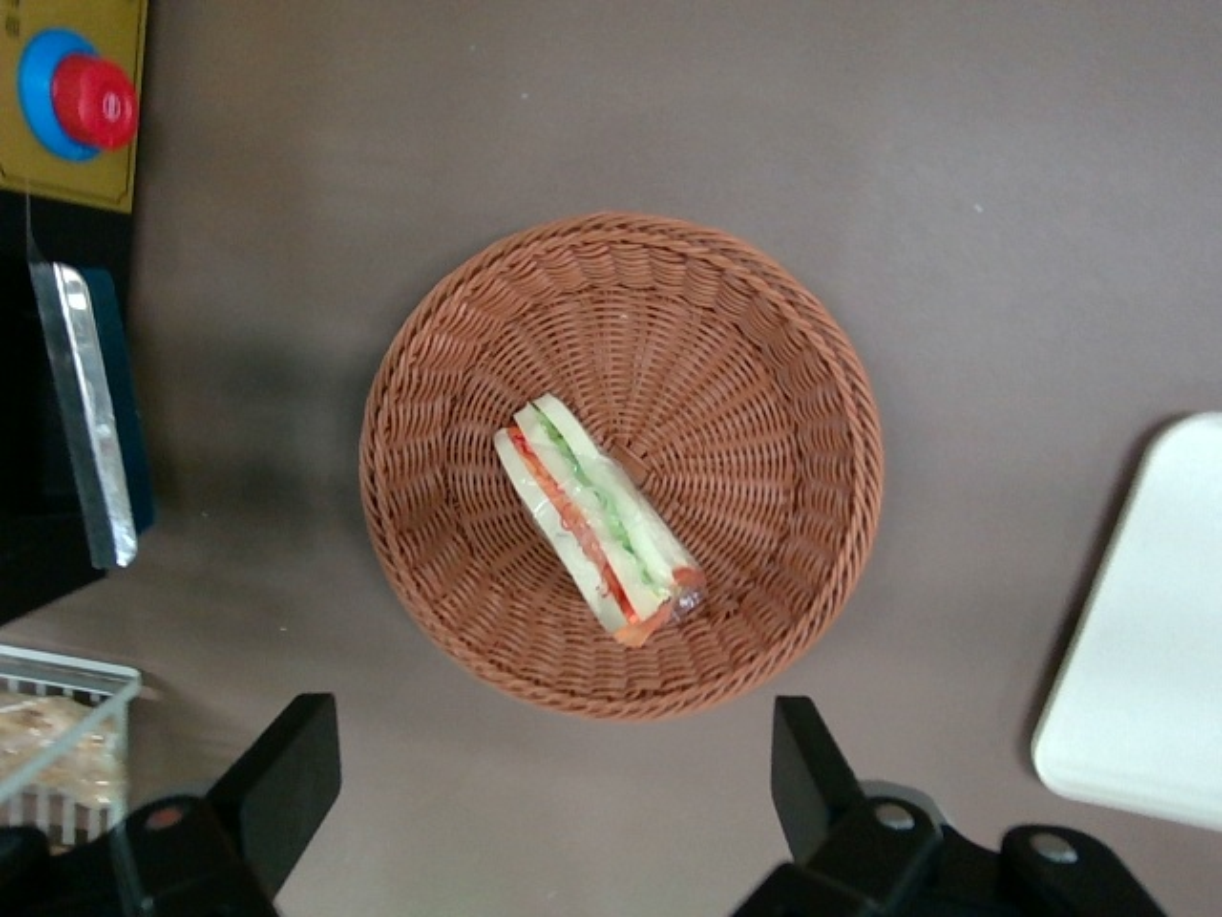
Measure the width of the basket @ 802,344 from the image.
From the image, the width of the basket @ 802,344 is estimated at 29.0 cm.
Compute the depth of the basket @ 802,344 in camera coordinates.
From where the picture was taken, the basket @ 802,344 is about 39.6 cm away.
